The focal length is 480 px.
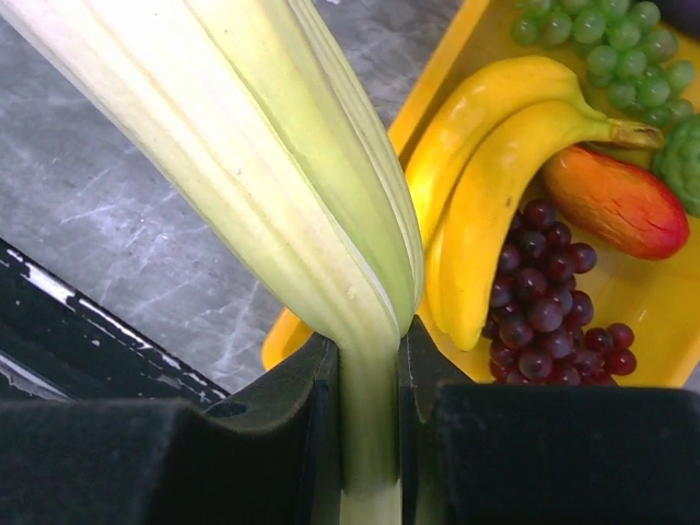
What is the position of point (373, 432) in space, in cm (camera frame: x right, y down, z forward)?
(0.6, 4.1, 11.3)

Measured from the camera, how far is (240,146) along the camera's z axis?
0.283 feet

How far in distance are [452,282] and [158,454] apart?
251 millimetres

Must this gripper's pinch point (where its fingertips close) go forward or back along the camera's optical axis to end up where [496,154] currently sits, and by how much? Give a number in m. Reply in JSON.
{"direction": "forward", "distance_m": 0.107}

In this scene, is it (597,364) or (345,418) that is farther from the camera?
(597,364)

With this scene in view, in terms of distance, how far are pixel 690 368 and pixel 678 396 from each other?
32.4 cm

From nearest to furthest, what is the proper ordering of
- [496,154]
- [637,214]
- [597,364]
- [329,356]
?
[329,356]
[496,154]
[637,214]
[597,364]

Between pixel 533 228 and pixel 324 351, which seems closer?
pixel 324 351

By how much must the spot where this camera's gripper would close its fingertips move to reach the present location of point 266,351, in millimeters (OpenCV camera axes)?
(-57, 33, 130)

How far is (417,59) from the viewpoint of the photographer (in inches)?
12.25

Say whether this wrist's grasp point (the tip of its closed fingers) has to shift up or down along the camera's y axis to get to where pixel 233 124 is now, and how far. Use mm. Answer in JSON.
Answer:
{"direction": "up", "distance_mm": 42}

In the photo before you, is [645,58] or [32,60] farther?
[32,60]

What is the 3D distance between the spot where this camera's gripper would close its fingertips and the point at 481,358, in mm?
208

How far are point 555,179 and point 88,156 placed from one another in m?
0.30

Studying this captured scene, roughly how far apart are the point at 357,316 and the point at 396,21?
0.868 ft

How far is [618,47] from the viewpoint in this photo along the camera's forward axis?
0.28 meters

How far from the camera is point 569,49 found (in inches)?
11.89

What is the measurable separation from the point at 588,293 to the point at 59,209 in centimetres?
37.0

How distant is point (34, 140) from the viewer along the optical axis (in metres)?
0.32

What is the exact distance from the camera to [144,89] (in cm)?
8.2

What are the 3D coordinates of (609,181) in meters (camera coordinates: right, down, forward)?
(0.159, -0.050, 0.276)

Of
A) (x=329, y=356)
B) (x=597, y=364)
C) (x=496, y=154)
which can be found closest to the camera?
(x=329, y=356)

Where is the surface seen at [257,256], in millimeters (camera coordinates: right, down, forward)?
(-18, -1, 98)

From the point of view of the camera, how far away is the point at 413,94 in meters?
0.26

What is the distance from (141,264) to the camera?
331mm

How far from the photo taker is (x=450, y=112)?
0.855ft

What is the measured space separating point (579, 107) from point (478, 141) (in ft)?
0.23
